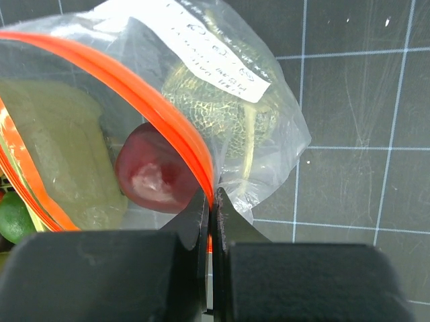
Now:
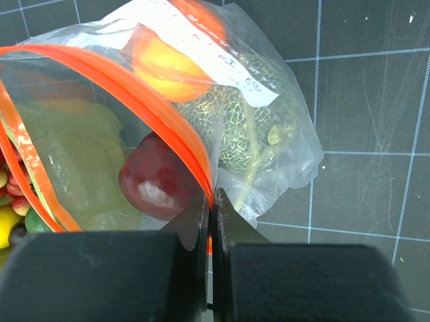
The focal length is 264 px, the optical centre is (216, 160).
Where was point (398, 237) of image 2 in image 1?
[377, 229]
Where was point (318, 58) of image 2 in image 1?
[303, 56]
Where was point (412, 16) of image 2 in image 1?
[388, 19]
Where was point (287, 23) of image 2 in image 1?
[275, 22]
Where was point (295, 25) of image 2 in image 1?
[282, 24]
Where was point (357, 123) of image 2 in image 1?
[340, 119]
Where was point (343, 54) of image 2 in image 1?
[327, 52]
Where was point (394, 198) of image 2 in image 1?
[374, 191]
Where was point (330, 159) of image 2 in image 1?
[314, 154]
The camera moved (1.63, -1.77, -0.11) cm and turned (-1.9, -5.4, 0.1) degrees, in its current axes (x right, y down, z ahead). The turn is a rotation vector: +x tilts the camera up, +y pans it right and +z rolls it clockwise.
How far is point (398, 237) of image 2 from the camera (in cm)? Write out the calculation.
Same point in image 1: (377, 229)
Lens distortion: small
Without the rotation = (377, 229) rotated by (1.9, 5.4, -0.1) degrees = (412, 224)
Disparity in x = 412 - 398 = 14 px
Pixels from centre = 412 - 216 = 196 px
Depth = (focal length * move right - pixels from centre * move ahead) / disparity = (264 * 1.63 - 196 * (-0.11)) / 14 = (430.32 - (-21.56)) / 14 = 451.88 / 14 = 32.3 cm
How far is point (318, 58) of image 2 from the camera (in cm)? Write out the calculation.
Same point in image 1: (303, 56)
Lens distortion: small
Without the rotation = (303, 56) rotated by (1.9, 5.4, -0.1) degrees = (333, 41)
Disparity in y = 41 - 58 = -17 px
Pixels from centre = 41 - 160 = -119 px
Depth = (focal length * move down - pixels from centre * move ahead) / disparity = (264 * (-1.77) - (-119) * (-0.11)) / (-17) = (-467.28 - 13.09) / (-17) = -480.37 / (-17) = 28.3 cm
